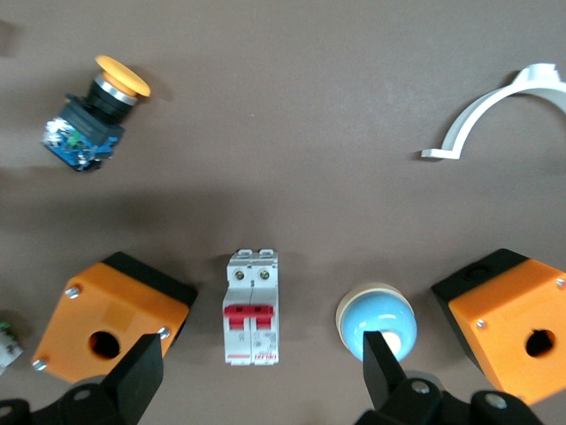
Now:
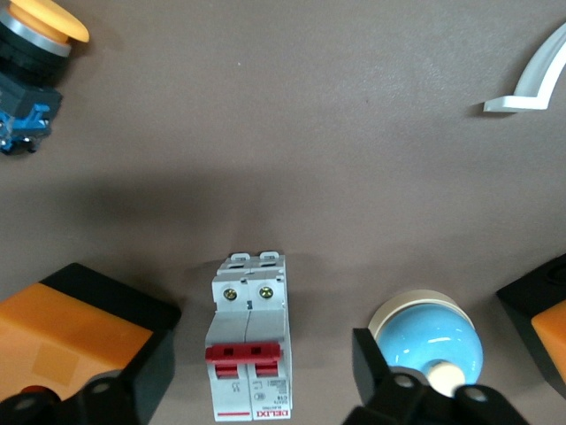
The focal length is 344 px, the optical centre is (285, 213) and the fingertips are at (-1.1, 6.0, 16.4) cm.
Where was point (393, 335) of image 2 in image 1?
[354, 312]
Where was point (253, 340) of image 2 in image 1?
[255, 303]
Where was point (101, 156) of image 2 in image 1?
[148, 174]
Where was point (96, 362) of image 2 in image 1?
[147, 317]
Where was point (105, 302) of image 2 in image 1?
[146, 280]
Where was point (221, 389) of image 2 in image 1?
[231, 338]
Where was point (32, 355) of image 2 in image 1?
[103, 308]
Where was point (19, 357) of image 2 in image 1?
[94, 309]
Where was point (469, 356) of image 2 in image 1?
[406, 329]
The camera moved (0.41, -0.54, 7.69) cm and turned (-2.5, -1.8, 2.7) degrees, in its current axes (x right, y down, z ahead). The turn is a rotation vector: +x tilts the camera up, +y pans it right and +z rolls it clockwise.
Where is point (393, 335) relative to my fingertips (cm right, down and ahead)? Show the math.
Match in image 1: (354, 312)
Lens distortion: small
Without the rotation = (354, 312) rotated by (2.5, 1.8, -2.7) degrees = (369, 293)
Shift in y = 293 - 335 = -42 px
Pixels from centre = 293 - 213 = 80 px
Depth = (focal length × move down - pixels from centre × move ahead) / shift = (344 × (-0.54) - 80 × 7.69) / (-42) = (-185.76 - 615.2) / (-42) = -800.96 / (-42) = 19.1 cm
Right of the camera = (x - centre x) × depth / focal length = (393 - 285) × 19.1 / 344 = 6.0 cm
Down from the camera = (y - centre y) × depth / focal length = (335 - 213) × 19.1 / 344 = 6.8 cm
Offset = (right, down, depth) - fingertips = (6.0, 6.8, 19.1) - (-1.1, 6.0, 16.4) = (7.1, 0.8, 2.7) cm
Between the fingers? no
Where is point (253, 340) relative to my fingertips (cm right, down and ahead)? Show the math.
Match in image 1: (255, 303)
Lens distortion: small
Without the rotation = (255, 303) rotated by (2.5, 1.8, -2.7) degrees = (270, 288)
Shift in y = 288 - 340 = -52 px
Pixels from centre = 288 - 213 = 75 px
Depth = (focal length × move down - pixels from centre × move ahead) / shift = (344 × (-0.54) - 75 × 7.69) / (-52) = (-185.76 - 576.75) / (-52) = -762.51 / (-52) = 14.7 cm
Right of the camera = (x - centre x) × depth / focal length = (253 - 285) × 14.7 / 344 = -1.4 cm
Down from the camera = (y - centre y) × depth / focal length = (340 - 213) × 14.7 / 344 = 5.4 cm
Offset = (right, down, depth) - fingertips = (-1.4, 5.4, 14.7) - (-1.1, 6.0, 16.4) = (-0.3, -0.6, -1.7) cm
Between the fingers? yes
